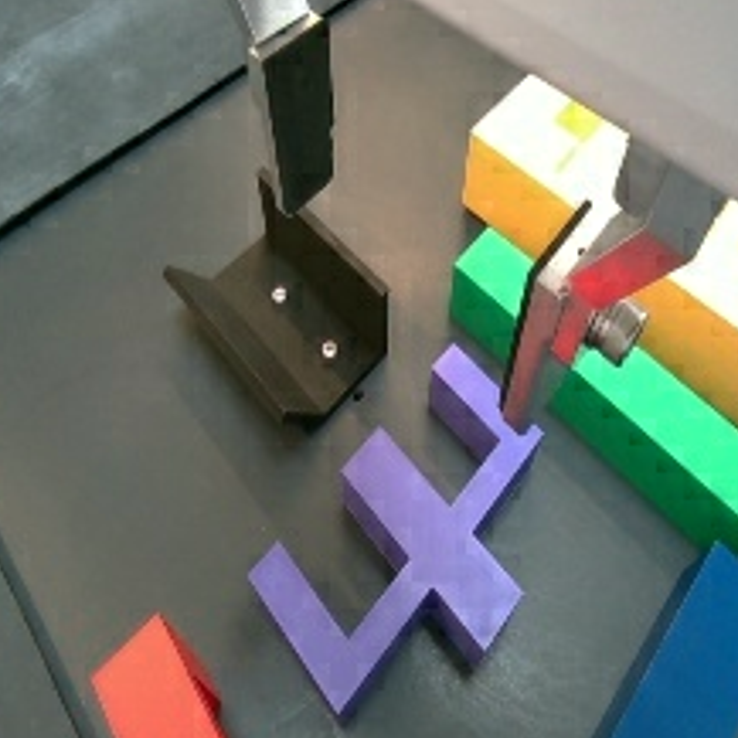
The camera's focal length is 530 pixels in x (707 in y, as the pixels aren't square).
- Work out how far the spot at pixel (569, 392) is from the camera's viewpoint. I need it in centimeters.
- Around 31.5 centimeters.
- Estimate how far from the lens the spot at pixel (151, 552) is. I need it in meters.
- About 0.296 meters from the camera.
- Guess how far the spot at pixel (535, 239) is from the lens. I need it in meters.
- That's 0.373 meters.
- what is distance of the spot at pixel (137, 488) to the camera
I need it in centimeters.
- It's about 31.4 centimeters away.
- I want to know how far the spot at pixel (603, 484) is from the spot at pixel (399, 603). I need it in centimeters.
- 14.2 centimeters
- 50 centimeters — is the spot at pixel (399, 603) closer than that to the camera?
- Yes.
